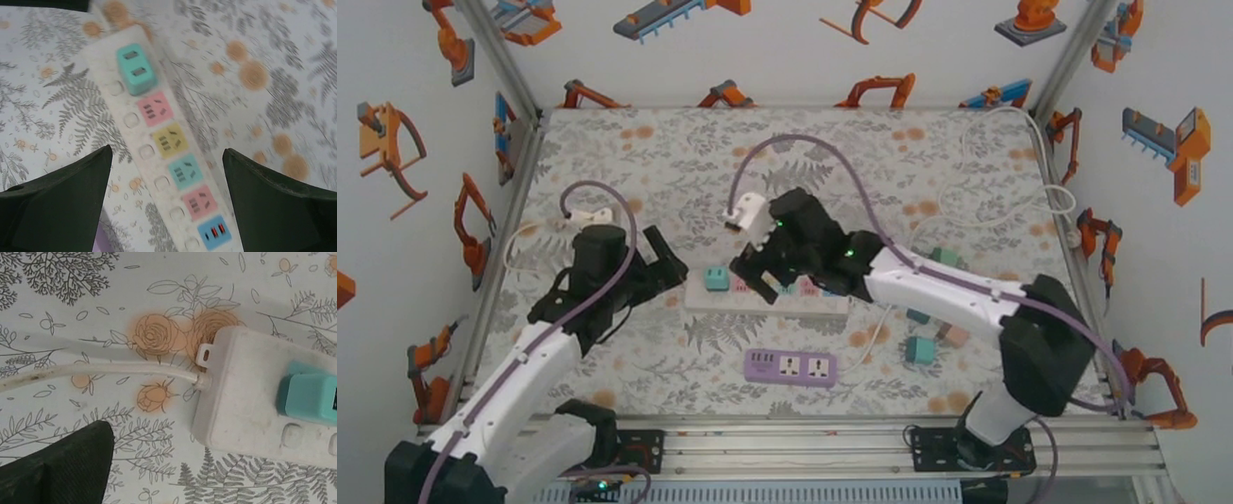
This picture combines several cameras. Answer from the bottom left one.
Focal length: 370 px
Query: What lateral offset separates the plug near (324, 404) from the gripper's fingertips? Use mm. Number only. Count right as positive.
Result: +54
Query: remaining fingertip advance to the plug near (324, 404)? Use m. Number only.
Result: 0.038
